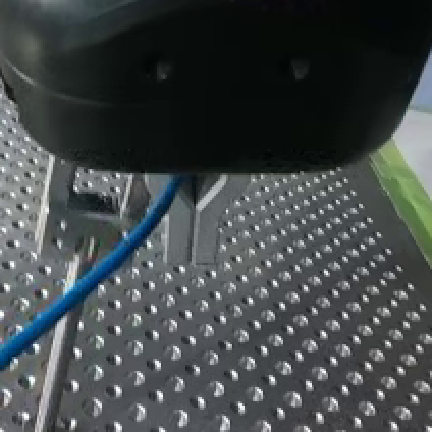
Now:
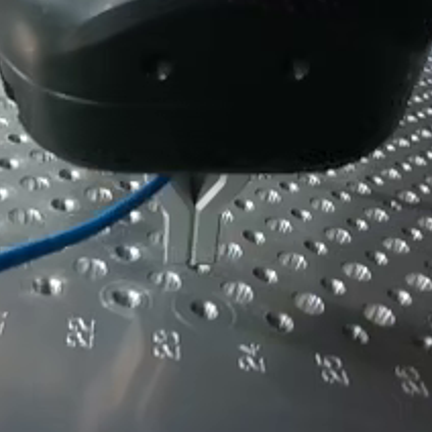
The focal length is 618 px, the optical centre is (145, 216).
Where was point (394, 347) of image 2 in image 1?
out of view
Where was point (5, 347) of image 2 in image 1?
out of view
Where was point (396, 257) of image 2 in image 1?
out of view
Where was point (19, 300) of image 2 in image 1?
out of view
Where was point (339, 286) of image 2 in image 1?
out of view
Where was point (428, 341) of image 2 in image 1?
out of view
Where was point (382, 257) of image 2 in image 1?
out of view
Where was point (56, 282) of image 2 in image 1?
out of view
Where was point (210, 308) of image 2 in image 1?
out of view
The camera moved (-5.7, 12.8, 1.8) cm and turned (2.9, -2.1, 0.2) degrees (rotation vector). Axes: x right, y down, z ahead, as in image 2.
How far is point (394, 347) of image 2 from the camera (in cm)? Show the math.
In image 1: out of view, so can't triangulate
Estimated depth ≈ 15.9 cm
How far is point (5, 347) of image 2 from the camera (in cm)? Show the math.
In image 1: out of view, so can't triangulate
Estimated depth ≈ 13.1 cm
